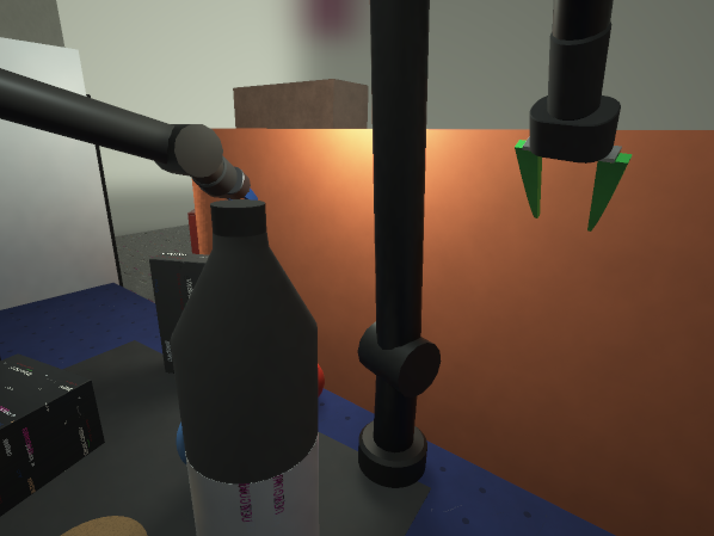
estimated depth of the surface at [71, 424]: 0.42 m
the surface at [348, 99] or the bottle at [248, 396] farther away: The surface at [348, 99]
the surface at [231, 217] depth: 0.21 m
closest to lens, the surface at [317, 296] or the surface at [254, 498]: The surface at [254, 498]
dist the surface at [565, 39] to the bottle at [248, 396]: 0.38 m
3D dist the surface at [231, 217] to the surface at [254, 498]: 0.17 m
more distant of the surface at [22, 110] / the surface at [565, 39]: The surface at [22, 110]
